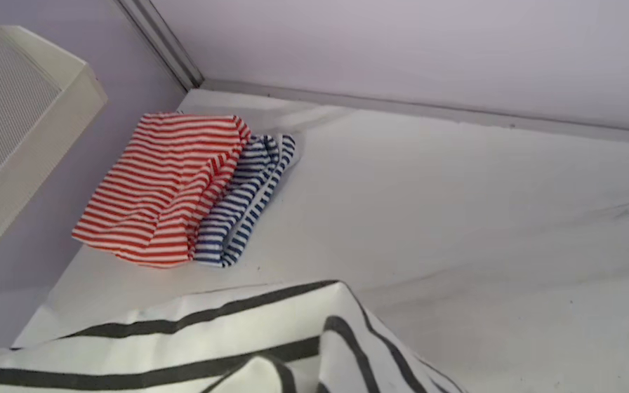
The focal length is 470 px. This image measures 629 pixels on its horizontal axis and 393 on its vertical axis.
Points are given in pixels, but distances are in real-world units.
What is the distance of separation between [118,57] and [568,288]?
0.636 metres

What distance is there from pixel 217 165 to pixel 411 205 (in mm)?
225

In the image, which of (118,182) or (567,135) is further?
(118,182)

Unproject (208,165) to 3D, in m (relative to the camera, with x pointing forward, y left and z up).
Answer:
(0.539, 0.119, 0.031)

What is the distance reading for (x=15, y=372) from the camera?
15.6 centimetres

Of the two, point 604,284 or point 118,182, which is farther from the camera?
point 118,182

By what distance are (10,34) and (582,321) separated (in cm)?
62.0

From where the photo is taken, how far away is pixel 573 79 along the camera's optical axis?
0.435 meters

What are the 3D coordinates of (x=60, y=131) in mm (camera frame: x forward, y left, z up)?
(513, 269, 62)

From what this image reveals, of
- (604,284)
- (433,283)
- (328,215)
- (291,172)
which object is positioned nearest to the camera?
(604,284)

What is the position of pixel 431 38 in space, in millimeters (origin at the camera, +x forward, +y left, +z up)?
(484, -117, 146)

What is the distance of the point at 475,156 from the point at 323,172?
0.546ft

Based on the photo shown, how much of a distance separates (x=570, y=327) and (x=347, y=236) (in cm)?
21.5

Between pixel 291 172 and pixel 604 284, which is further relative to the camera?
pixel 291 172

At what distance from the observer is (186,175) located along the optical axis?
1.799 feet

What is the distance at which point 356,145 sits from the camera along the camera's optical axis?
1.791 feet

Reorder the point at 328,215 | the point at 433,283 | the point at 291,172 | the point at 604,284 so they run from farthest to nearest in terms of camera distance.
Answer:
the point at 291,172
the point at 328,215
the point at 433,283
the point at 604,284

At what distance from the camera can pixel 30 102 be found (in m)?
0.542

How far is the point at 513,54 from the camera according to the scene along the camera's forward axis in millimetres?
448

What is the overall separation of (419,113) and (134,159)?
0.355m

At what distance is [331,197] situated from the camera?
1.705 feet

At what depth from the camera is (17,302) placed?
0.635 meters

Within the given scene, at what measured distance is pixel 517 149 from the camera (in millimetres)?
461
